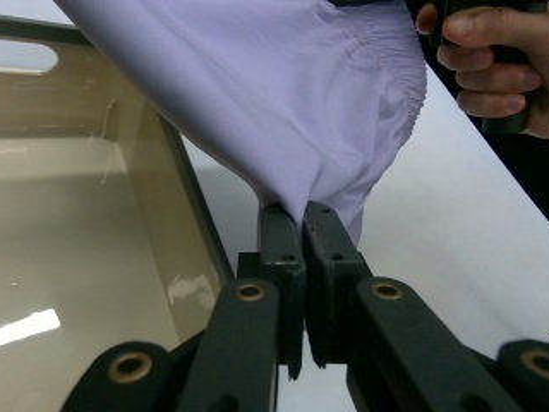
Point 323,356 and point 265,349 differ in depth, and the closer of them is point 265,349.
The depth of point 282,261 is 8.0 centimeters.
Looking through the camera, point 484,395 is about 4.8 centimeters away.
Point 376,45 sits 20.1 centimeters from the camera.
